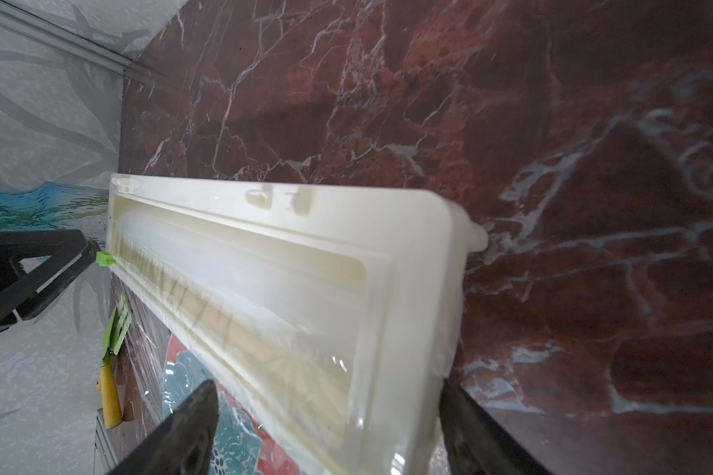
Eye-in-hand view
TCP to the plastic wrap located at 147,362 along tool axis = 22.5 centimetres.
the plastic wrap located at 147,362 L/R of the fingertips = Left.
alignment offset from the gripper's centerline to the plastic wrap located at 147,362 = Left 27.8 centimetres / down 25.6 centimetres.
